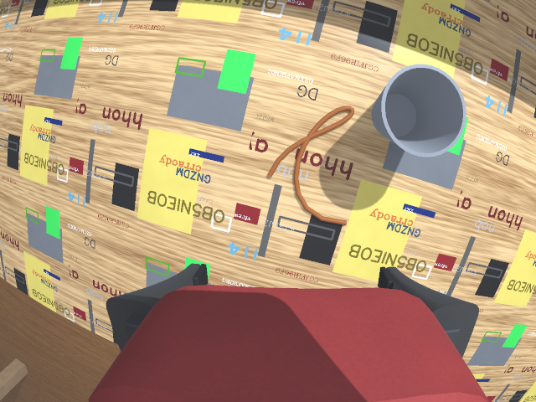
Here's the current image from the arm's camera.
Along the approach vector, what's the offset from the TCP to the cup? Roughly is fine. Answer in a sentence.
Depth-wise, along the approach, the cup lies in front of the fingers by 0.17 meters.
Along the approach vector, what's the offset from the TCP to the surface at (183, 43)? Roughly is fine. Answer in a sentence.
Depth-wise, along the approach, the surface at (183, 43) lies in front of the fingers by 0.20 meters.
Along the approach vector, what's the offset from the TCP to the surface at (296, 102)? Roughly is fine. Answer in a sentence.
Depth-wise, along the approach, the surface at (296, 102) lies in front of the fingers by 0.19 meters.
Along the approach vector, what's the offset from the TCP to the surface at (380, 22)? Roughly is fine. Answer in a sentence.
Depth-wise, along the approach, the surface at (380, 22) lies in front of the fingers by 0.19 meters.
